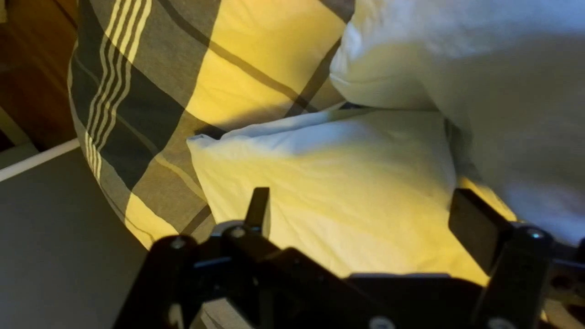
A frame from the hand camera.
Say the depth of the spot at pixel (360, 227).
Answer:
228 millimetres or so.
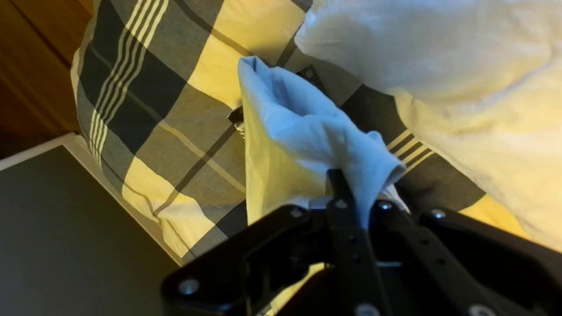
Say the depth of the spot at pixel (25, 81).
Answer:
1705 millimetres or so.
